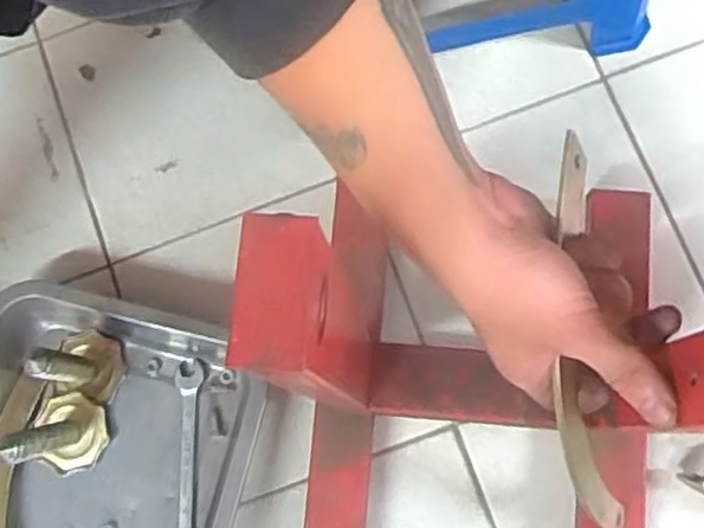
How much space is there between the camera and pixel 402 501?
0.565 m

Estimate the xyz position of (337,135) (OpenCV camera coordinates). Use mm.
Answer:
(-5, -48, 300)

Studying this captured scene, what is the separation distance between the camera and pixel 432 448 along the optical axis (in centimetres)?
57.1

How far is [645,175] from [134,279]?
39.1cm

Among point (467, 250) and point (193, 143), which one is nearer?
point (467, 250)

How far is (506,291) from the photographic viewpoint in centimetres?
34.3

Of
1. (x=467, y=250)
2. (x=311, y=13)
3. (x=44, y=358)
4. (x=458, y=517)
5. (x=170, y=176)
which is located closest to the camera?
(x=311, y=13)

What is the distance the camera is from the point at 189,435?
57.8cm

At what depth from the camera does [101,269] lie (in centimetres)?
61.6

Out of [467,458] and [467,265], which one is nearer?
[467,265]

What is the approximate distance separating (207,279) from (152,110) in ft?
0.483

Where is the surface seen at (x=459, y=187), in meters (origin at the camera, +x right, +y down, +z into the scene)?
(0.044, -0.031, 0.330)

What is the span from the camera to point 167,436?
1.898 ft

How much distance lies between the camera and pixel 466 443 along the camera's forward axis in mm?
569

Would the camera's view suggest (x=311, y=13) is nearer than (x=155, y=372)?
Yes

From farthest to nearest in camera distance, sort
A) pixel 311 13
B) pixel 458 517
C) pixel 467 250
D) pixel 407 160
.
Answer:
pixel 458 517 → pixel 467 250 → pixel 407 160 → pixel 311 13

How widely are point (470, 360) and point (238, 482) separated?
7.27 inches

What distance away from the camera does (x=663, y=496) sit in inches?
21.98

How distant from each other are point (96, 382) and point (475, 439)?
0.923 ft

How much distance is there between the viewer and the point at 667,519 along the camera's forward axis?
558 mm

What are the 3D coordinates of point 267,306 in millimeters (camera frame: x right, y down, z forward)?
(-21, 10, 196)

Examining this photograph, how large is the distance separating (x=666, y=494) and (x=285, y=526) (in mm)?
268

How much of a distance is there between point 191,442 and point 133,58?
0.312 metres
